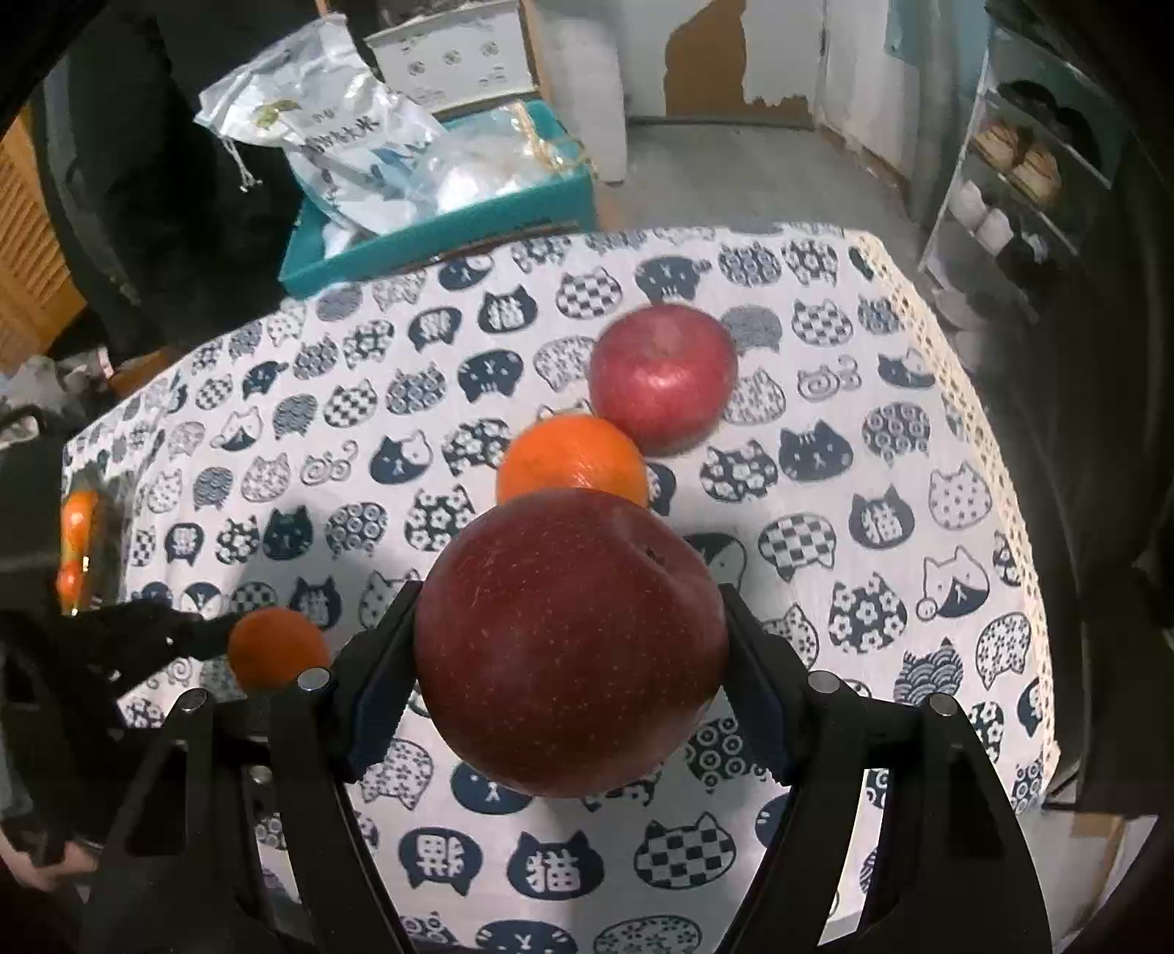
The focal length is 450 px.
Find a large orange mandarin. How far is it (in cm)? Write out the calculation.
Location: (588, 452)
Opposite edges: (503, 457), (643, 460)
Apparent span = sqrt((643 - 503)^2 + (460 - 457)^2) = 140 px
Real span ≈ 5.9 cm
Depth = focal length * real span / apparent span = 450 * 5.9 / 140 = 19.0 cm
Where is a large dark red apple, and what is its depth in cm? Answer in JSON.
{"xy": [572, 624], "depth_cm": 6.9}
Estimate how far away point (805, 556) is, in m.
0.191
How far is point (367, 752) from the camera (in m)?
0.064
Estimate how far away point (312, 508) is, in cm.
24.4
